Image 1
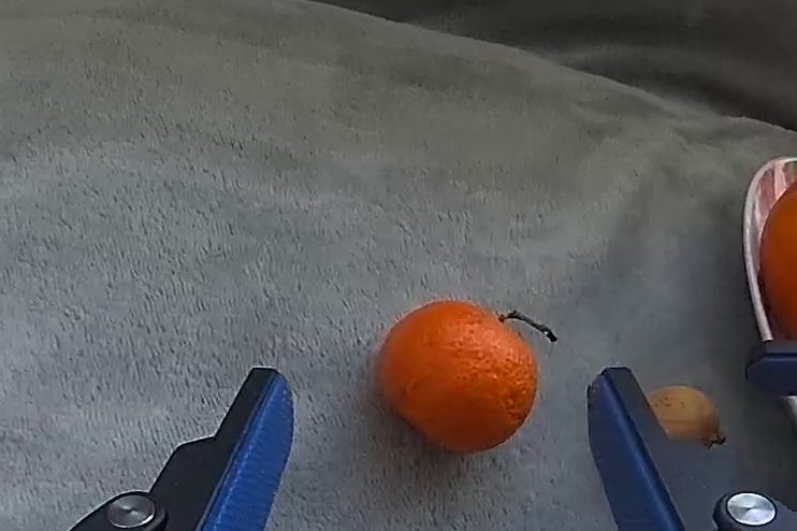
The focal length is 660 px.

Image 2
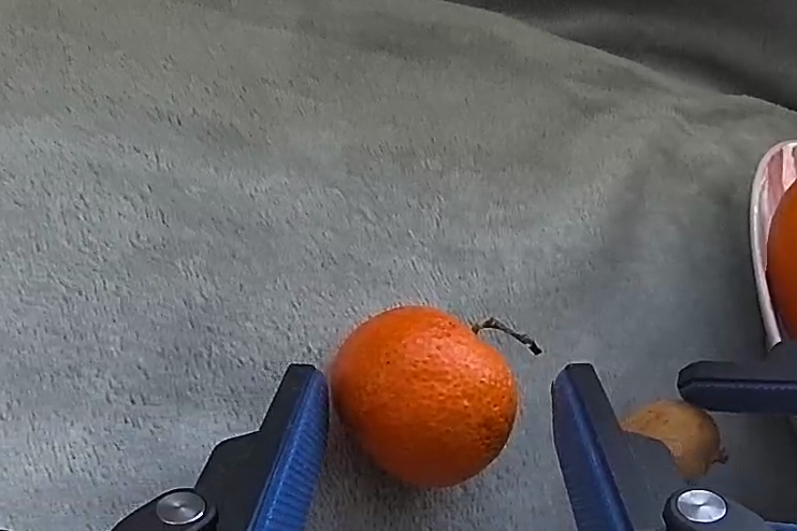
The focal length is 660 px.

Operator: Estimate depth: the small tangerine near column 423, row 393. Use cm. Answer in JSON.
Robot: {"value_cm": 11.3}
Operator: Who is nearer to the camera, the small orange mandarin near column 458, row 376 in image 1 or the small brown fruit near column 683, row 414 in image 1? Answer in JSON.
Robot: {"value": "small orange mandarin"}
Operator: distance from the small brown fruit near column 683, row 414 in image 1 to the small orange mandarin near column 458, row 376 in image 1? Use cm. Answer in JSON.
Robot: {"value_cm": 7.0}
